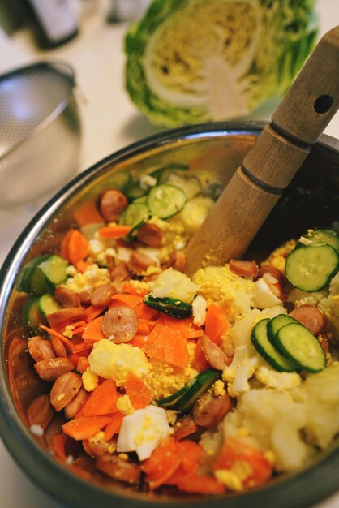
How wide does the egg white piece at (143, 431) measure?
Answer: 1.8 centimeters
What distance separates the orange carrot piece at (85, 426) from the camera?
Answer: 29.4 centimeters
Find the distance between the egg white piece at (143, 431) and the sliced sausage at (118, 468).
Answer: 1.9 centimeters
How far would I have to move to get from the orange carrot piece at (85, 426) to the sliced cucumber at (190, 391) in a straight line?
Answer: 5.1 centimeters
How much does the sliced cucumber at (190, 391) measure along its longest side?
Answer: 2.9 centimeters
What is the length of the egg white piece at (143, 431) at its widest or tallest, whichever is longer?
Answer: 2.7 centimeters
